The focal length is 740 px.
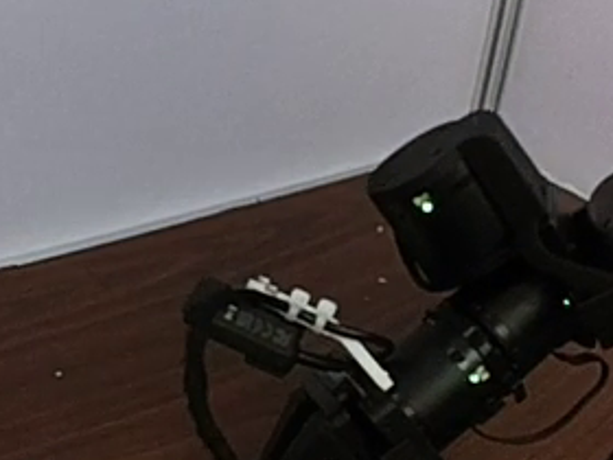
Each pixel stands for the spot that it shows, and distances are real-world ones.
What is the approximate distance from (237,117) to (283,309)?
40.5 centimetres

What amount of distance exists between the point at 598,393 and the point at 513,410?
7.1 centimetres

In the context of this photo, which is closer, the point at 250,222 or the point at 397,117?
the point at 250,222

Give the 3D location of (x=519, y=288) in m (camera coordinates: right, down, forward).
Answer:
(0.100, 0.028, 0.336)

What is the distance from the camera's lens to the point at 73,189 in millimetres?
612

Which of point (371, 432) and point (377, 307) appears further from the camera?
point (377, 307)

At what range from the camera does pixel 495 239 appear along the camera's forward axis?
0.33 meters

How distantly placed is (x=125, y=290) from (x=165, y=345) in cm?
7.2

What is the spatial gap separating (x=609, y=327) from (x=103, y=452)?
0.975ft

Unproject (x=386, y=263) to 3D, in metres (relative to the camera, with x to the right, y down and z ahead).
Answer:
(0.071, 0.030, 0.655)

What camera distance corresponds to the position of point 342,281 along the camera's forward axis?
2.040 feet

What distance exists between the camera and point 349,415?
32.7 cm

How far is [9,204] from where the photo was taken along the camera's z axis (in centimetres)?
57.7

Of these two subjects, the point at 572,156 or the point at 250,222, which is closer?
the point at 250,222

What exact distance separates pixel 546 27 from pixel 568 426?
57.0 centimetres

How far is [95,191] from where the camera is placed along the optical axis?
62.9 cm

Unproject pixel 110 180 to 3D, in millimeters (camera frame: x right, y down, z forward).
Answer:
(-173, -41, 634)

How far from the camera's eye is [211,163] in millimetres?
702

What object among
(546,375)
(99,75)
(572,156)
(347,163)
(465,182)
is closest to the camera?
(465,182)

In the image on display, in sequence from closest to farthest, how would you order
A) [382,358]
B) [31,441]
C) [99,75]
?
[382,358]
[31,441]
[99,75]

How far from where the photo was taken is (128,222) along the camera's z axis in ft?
2.17

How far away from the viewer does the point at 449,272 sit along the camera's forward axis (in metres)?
0.33

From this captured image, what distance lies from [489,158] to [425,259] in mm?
55
